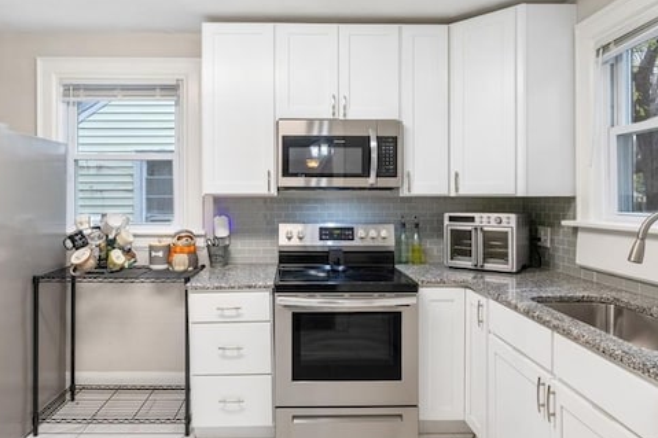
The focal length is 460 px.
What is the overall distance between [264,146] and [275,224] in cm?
58

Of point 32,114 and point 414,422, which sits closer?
point 414,422

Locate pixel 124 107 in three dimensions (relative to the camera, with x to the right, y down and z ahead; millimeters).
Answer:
(-1391, -755, 3028)

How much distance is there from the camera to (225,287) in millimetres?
2359

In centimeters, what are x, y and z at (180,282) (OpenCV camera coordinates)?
(-95, 40, 292)

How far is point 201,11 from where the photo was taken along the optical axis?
2576 millimetres

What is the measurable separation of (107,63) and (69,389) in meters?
2.13

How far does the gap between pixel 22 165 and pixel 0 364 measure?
1.01 meters

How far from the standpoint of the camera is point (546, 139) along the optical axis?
255cm

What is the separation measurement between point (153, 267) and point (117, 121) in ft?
3.43

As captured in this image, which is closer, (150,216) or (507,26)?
(507,26)

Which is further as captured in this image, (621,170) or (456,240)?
(456,240)

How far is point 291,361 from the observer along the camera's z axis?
2311 mm

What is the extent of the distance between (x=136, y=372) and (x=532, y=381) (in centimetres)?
238

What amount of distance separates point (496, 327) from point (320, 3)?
188 cm

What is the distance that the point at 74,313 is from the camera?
2.94 meters

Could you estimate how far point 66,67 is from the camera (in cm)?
288

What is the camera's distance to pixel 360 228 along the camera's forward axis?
9.43ft

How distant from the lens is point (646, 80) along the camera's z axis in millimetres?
2209

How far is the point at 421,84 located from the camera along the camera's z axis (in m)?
2.73

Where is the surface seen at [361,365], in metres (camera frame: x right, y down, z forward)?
(0.16, 0.72, 2.34)
